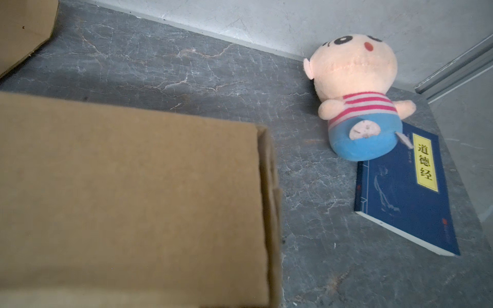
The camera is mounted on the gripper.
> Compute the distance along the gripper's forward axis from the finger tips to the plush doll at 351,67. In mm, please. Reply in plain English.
The forward offset of the plush doll at 351,67 from the gripper's fingertips along the tool axis is 179 mm.
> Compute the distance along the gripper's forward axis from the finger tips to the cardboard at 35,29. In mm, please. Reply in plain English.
The forward offset of the cardboard at 35,29 from the gripper's fingertips along the tool axis is 227 mm.
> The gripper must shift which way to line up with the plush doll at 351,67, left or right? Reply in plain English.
Relative to the end effector, the plush doll at 351,67 falls on the right.
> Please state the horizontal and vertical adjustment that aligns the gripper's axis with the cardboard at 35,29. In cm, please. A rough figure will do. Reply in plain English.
Aligning the claw with the cardboard at 35,29 in the gripper's own frame takes 27 cm to the left and 13 cm up.
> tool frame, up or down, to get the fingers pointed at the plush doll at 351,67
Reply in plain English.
In the gripper frame, pointing straight at the plush doll at 351,67 requires the gripper to move up.
